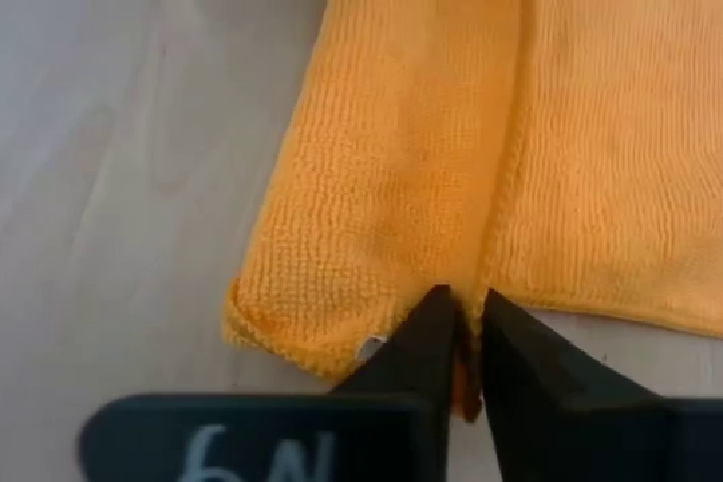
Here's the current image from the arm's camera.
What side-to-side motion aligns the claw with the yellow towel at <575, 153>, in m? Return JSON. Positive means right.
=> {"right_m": 0.037}
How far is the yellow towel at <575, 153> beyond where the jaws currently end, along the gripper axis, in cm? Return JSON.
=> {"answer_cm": 4.1}
